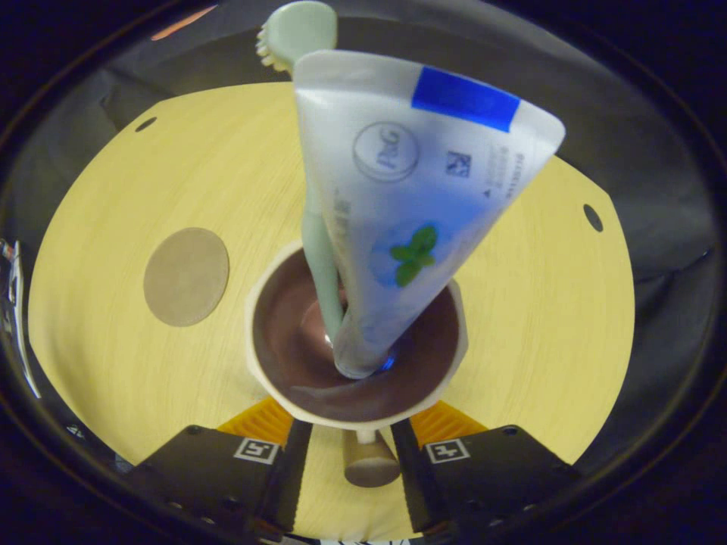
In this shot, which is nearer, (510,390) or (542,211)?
(510,390)

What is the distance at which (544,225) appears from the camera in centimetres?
22.8

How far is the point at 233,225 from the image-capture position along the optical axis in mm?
174

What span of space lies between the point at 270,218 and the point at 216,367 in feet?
0.442

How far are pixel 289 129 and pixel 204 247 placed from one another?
0.185m

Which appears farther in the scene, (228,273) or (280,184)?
(280,184)

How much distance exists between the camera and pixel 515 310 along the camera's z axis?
19.0cm

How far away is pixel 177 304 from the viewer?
0.473ft

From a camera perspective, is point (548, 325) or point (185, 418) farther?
point (548, 325)

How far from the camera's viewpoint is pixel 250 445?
0.058 metres

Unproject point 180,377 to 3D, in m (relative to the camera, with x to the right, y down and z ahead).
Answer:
(-0.134, 0.087, 0.124)

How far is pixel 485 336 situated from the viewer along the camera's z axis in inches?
7.06

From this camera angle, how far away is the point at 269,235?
17.4 cm

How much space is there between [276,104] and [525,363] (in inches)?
18.58

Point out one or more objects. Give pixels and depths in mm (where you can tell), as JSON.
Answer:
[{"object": "round grey-brown coaster", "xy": [185, 276], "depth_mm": 153}, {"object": "wooden desktop", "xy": [117, 393]}, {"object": "pale green toothbrush", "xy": [319, 256]}, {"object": "cream cup", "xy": [260, 356]}]

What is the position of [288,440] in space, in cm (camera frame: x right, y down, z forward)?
(-2.9, 7.5, 7.1)

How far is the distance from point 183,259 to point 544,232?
1.210 ft

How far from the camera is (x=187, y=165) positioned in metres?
0.197
